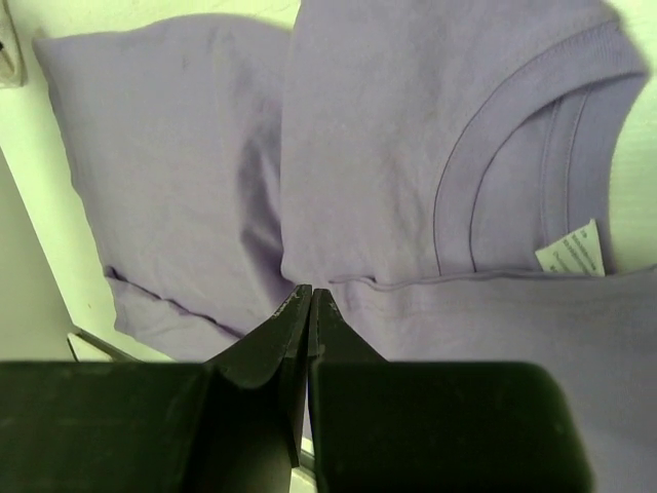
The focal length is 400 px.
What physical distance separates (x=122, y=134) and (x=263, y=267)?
0.218 meters

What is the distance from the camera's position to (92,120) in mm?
437

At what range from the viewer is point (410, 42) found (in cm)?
19.8

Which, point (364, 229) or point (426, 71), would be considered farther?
point (364, 229)

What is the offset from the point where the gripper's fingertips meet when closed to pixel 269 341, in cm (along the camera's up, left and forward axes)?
(-0.4, 0.7, -5.7)

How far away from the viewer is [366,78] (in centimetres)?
21.6

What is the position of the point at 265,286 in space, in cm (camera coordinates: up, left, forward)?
(-2.8, 5.4, 34.2)

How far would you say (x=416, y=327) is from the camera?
10.31 inches

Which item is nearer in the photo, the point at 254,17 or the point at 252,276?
the point at 254,17

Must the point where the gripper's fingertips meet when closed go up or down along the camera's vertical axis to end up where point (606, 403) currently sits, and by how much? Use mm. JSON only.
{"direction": "down", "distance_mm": 60}

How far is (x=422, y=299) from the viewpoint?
252mm

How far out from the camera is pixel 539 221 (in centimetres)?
19.3

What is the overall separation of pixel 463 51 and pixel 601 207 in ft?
0.306

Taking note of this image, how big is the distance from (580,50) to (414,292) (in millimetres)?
150

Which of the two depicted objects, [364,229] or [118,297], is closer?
[364,229]

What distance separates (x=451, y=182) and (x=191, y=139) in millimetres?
229

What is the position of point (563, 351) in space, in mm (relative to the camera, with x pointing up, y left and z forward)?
(-51, -122, 207)

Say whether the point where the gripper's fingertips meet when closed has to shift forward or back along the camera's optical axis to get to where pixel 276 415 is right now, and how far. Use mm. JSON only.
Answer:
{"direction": "back", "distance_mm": 92}

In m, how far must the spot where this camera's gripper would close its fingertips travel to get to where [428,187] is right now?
0.109

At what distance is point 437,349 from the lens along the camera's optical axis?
25.7 centimetres

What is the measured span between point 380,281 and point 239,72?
6.85 inches

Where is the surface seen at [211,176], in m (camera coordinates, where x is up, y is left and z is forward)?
(0.065, 0.099, 0.340)

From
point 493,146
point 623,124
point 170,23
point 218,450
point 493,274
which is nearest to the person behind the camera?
point 218,450

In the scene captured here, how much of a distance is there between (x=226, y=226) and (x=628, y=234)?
28.5cm

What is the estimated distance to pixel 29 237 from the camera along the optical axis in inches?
28.65

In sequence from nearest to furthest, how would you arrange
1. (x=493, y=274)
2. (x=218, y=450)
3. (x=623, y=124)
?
(x=218, y=450), (x=623, y=124), (x=493, y=274)

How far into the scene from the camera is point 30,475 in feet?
0.096
